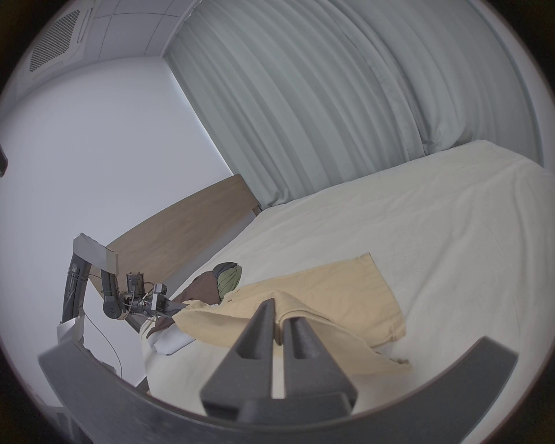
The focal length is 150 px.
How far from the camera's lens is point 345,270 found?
336 millimetres

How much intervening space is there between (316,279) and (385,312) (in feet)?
0.587

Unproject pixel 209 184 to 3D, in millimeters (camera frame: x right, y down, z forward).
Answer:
(-632, -361, 1305)

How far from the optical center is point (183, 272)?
91.3cm

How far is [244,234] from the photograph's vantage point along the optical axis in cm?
113.3

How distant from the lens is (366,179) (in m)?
0.879

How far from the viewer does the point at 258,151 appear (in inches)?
50.25

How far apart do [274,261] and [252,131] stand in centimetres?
117.1

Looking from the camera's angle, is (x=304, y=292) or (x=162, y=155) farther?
(x=162, y=155)

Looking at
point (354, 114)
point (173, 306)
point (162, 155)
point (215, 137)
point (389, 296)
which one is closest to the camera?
point (389, 296)

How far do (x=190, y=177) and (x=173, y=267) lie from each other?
766 millimetres

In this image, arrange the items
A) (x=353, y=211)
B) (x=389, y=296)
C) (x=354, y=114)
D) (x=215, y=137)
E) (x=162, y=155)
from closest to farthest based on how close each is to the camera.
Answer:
1. (x=389, y=296)
2. (x=353, y=211)
3. (x=354, y=114)
4. (x=162, y=155)
5. (x=215, y=137)

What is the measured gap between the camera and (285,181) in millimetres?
1319

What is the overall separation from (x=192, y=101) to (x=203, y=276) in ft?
5.649

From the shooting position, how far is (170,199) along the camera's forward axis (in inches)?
40.28

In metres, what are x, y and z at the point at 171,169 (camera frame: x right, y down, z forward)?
(-0.887, -0.446, 1.060)

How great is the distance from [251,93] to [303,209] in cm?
107.1

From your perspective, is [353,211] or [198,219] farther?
[198,219]

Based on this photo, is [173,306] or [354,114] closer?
[173,306]

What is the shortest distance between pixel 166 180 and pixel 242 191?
28.19 inches

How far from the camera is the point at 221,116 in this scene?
1.196 meters

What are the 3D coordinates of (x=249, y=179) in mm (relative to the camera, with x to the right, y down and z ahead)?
(-265, -427, 1427)

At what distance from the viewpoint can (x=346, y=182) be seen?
1.026 meters
